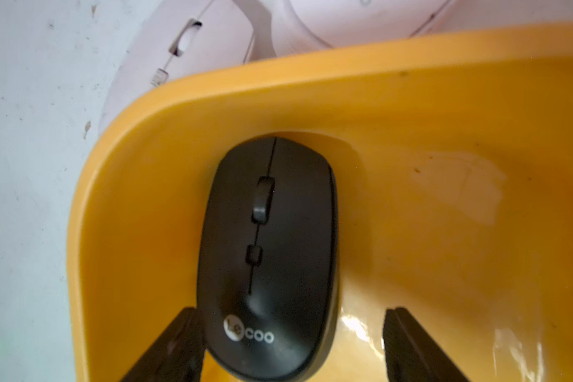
- Tell me the end-effector-frame translation to the black mouse at (x=267, y=254).
- left 13 mm; up 11 mm; forward 19 mm
